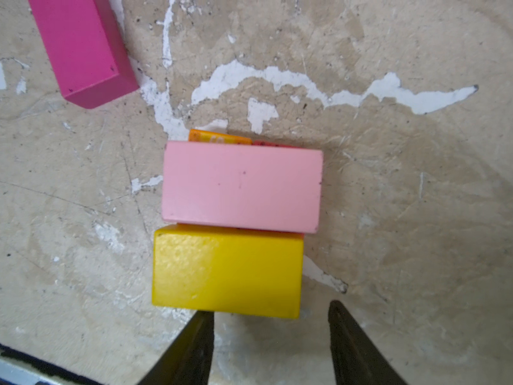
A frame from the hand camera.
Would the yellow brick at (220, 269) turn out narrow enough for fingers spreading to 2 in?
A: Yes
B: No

A

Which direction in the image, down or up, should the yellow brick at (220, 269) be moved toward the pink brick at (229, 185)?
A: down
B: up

B

